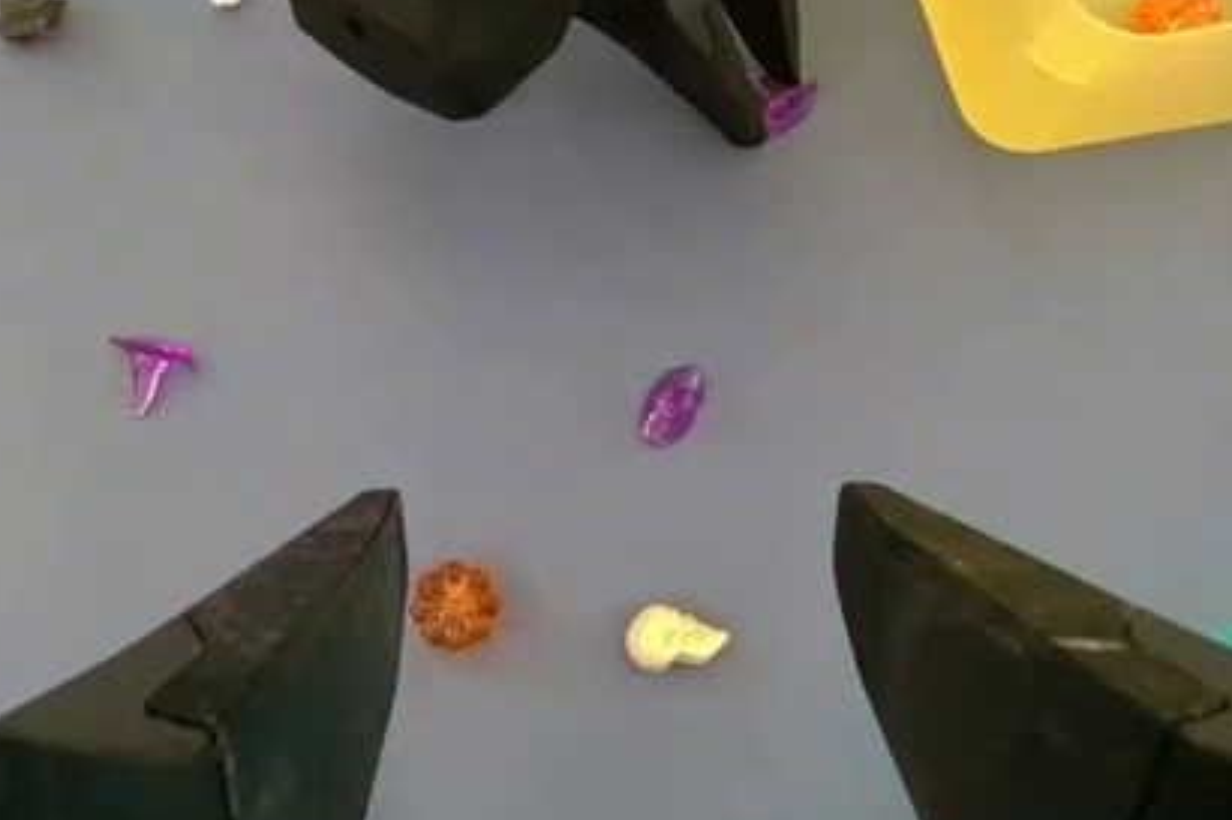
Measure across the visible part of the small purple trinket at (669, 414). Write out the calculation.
Real size: about 2.3 cm
Edges: (659, 444), (686, 365)
Apparent size = sqrt((686 - 659)^2 + (444 - 365)^2) = 83 px
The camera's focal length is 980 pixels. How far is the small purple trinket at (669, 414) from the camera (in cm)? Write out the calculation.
Distance from the camera = focal length * real size / apparent size = 980 * 2.3 / 83 = 27.2 cm
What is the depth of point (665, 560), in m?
0.258
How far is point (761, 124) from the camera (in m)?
0.286
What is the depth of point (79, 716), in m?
0.061
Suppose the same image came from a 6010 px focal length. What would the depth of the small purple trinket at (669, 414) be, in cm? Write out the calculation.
Distance from the camera = focal length * real size / apparent size = 6010 * 2.3 / 83 = 166.5 cm
